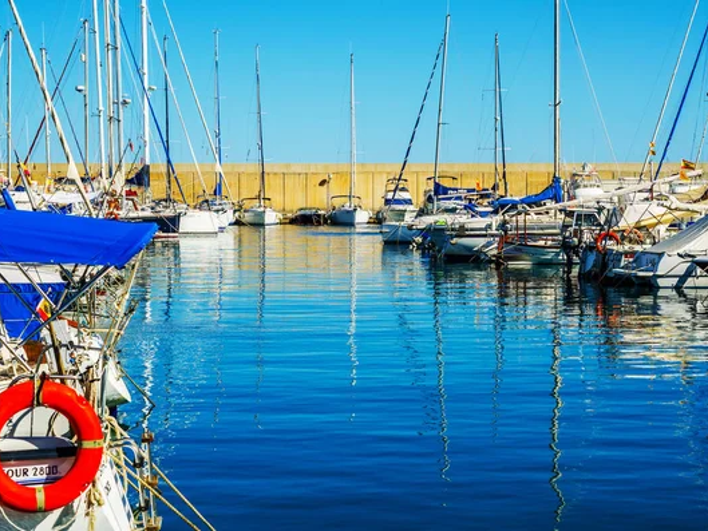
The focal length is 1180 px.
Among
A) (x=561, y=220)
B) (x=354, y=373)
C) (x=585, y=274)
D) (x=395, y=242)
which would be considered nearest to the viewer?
(x=354, y=373)

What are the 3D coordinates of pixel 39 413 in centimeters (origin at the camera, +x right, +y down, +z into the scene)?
(-227, 107, 850)

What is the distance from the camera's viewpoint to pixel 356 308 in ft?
93.2

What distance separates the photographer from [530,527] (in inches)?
402

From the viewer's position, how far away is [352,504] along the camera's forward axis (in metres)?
10.9

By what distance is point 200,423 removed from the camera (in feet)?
47.2

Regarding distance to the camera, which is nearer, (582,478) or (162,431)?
(582,478)

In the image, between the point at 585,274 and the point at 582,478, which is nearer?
the point at 582,478

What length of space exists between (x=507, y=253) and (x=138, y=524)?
3265 cm

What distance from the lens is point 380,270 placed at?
40826 millimetres

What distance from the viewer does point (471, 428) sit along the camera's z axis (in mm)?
13939

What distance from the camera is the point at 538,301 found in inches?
1187

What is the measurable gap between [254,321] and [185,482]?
544 inches

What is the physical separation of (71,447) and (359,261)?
36.8 m

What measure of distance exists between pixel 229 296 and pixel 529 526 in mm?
21639

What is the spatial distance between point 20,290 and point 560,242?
95.0ft

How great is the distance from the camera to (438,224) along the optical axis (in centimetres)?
4667

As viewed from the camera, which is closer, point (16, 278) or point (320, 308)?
point (16, 278)

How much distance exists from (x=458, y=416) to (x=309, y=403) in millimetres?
2082

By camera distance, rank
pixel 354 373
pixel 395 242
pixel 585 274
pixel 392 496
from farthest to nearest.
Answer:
pixel 395 242, pixel 585 274, pixel 354 373, pixel 392 496

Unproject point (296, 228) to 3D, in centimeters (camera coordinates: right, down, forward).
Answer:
(-387, -252, 7933)

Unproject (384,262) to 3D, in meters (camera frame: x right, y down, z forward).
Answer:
(1.17, -0.10, 44.83)

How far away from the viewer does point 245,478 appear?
11.7 meters
